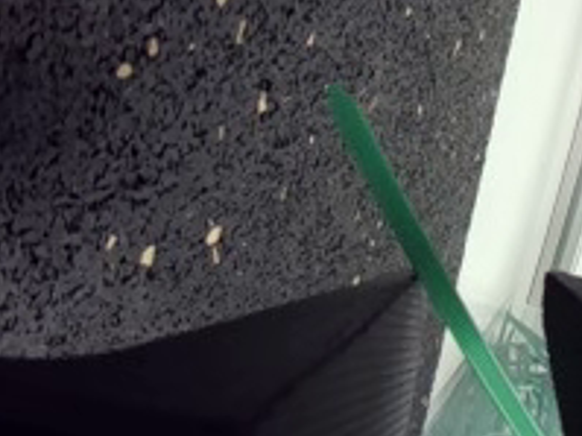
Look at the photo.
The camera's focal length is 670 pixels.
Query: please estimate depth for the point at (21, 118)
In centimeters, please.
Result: 10.2 cm from the camera.
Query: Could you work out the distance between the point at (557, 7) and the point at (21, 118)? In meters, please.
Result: About 0.397 m, straight-line.
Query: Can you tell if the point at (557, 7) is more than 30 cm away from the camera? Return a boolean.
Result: true
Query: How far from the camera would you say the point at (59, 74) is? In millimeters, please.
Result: Somewhere near 105 mm.
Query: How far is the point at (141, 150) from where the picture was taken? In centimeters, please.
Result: 12.9 cm from the camera.
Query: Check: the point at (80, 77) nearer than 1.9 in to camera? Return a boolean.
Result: false
